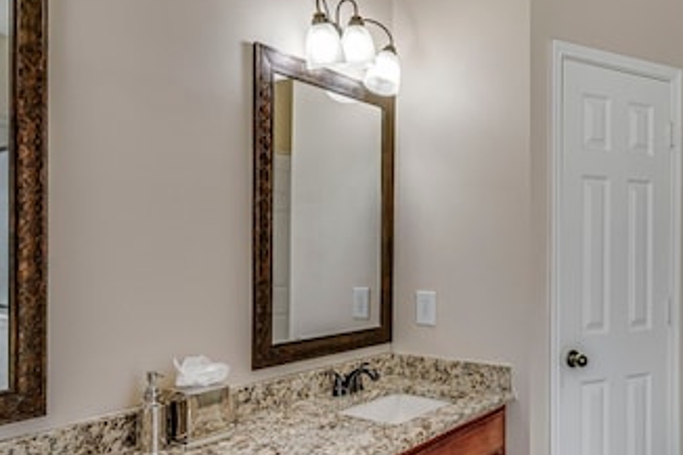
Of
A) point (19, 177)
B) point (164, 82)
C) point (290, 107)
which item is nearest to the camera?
point (19, 177)

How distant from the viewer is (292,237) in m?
2.13

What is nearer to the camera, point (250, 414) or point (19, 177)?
point (19, 177)

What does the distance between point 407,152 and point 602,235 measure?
2.74 ft

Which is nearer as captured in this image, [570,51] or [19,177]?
[19,177]

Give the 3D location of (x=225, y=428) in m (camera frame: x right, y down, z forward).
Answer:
(-0.32, 0.57, 1.76)

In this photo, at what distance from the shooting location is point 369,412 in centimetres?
204

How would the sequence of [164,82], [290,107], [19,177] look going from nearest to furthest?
[19,177] < [164,82] < [290,107]

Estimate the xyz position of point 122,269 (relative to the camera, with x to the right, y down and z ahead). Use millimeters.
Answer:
(-560, 112, 1670)

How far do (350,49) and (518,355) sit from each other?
1231 mm

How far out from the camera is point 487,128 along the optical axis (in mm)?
2280

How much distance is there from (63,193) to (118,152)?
0.60 feet

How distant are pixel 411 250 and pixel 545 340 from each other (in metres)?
0.64

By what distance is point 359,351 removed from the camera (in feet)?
7.75

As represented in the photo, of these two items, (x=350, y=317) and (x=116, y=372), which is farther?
(x=350, y=317)

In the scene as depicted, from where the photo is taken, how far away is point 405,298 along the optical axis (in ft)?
8.14

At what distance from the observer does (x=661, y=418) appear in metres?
2.41

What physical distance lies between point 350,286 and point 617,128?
1.21 meters

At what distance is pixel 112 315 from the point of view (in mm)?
1647

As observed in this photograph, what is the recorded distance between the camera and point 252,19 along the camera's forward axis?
202 cm

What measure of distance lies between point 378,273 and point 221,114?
904mm

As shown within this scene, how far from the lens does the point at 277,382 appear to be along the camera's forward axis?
2038 mm

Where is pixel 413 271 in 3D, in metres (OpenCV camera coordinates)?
(0.30, 0.18, 2.47)
